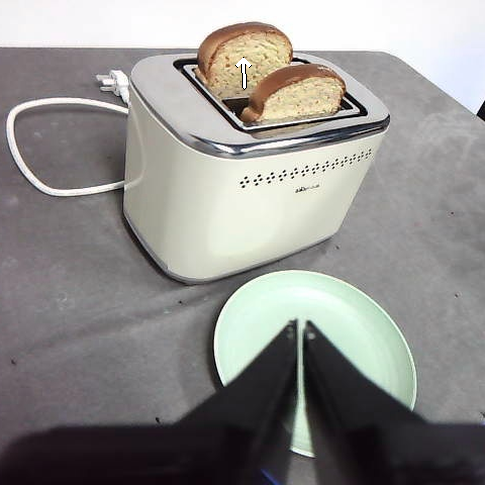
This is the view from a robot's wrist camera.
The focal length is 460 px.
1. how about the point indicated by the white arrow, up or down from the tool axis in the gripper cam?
up
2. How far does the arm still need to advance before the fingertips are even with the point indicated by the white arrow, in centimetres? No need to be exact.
about 34 cm
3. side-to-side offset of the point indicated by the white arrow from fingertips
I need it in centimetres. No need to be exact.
5 cm to the left
